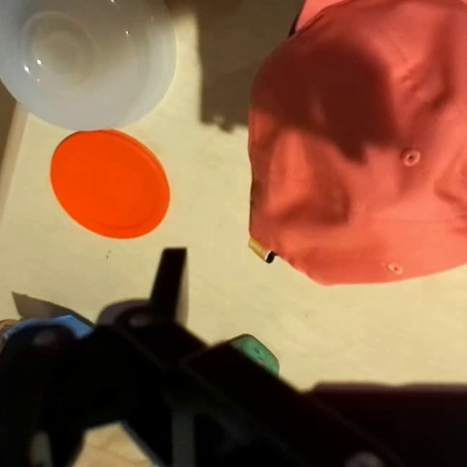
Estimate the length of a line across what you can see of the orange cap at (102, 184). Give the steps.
Actual span ≈ 14.9 cm
Edge pixels: (52, 184), (168, 184)
Apparent span = 168 − 52 = 116 px
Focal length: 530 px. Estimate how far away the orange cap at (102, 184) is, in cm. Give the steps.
Distance from the camera = focal length × actual span ÷ apparent span = 530 × 14.9 ÷ 116 = 68.1 cm
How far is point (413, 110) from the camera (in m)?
0.268
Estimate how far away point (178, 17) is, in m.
0.525
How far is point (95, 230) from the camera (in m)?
0.689
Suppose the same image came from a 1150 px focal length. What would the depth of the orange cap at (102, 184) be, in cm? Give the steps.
Distance from the camera = focal length × actual span ÷ apparent span = 1150 × 14.9 ÷ 116 = 147.7 cm
